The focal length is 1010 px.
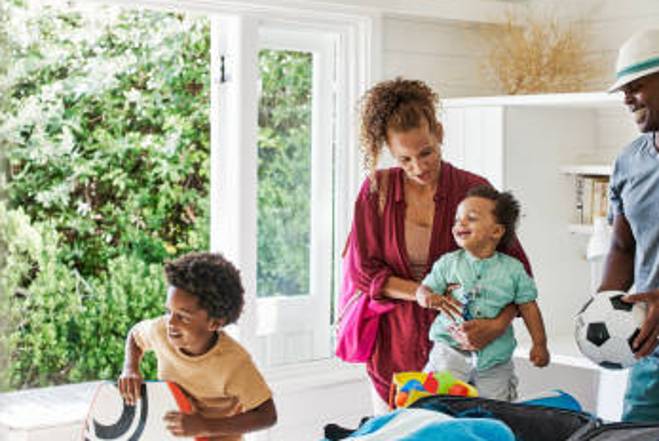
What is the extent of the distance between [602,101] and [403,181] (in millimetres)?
1491

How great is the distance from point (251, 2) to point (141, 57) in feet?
10.1

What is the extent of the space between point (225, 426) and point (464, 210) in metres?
0.97

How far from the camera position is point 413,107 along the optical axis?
317 cm

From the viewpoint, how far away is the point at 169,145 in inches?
282

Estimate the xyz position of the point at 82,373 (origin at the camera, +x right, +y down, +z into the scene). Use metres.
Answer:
(-1.65, 1.02, 6.82)

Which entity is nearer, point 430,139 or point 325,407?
point 430,139

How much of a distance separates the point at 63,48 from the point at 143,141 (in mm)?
839

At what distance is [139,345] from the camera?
312 cm

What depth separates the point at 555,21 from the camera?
4.97 metres

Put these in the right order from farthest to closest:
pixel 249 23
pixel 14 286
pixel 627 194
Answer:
pixel 14 286 > pixel 249 23 > pixel 627 194

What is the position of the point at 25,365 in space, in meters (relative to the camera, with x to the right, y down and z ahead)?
(-1.98, 0.95, 6.66)

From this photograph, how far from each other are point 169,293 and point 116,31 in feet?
14.8

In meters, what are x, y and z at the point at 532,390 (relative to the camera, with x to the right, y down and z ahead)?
(0.96, 0.80, 4.71)

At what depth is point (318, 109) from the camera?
465 centimetres

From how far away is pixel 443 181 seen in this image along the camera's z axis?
327cm

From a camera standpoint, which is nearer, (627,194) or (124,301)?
(627,194)

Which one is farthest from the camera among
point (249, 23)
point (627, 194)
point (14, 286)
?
point (14, 286)

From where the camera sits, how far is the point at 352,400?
4.74 meters

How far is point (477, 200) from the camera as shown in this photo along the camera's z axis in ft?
10.1

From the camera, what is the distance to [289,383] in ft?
14.8

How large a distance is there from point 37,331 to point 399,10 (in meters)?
3.43
